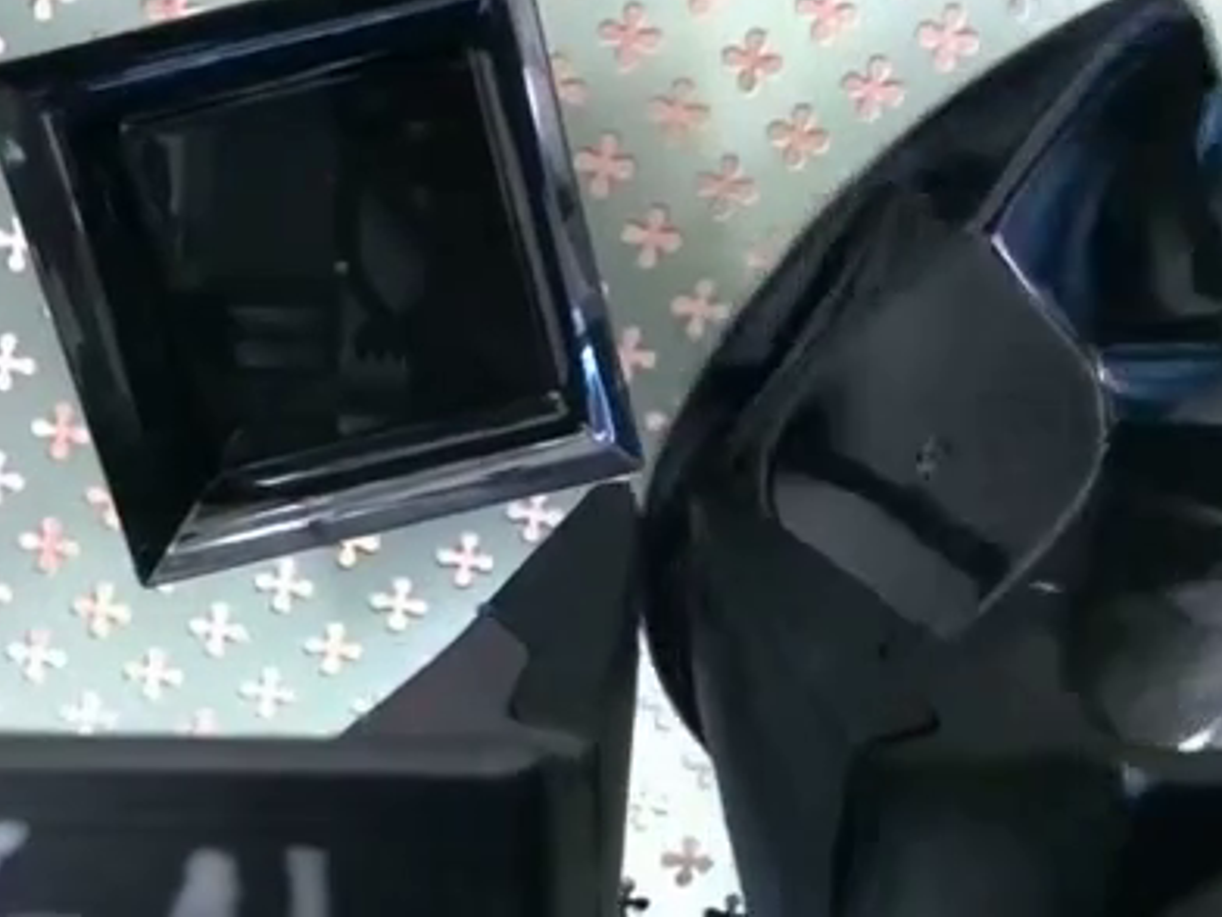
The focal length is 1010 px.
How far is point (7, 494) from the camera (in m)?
0.133
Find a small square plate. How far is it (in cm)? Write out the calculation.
Position in the image: (285, 157)
Edges: (246, 5), (373, 532)
Size in the image = √((373 − 246)² + (532 − 5)²) = 542 px
Actual size ≈ 6.2 cm
Distance from the camera = focal length × actual size ÷ size in the image = 1010 × 6.2 ÷ 542 = 11.6 cm
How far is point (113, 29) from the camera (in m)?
0.122
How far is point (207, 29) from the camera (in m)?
0.111
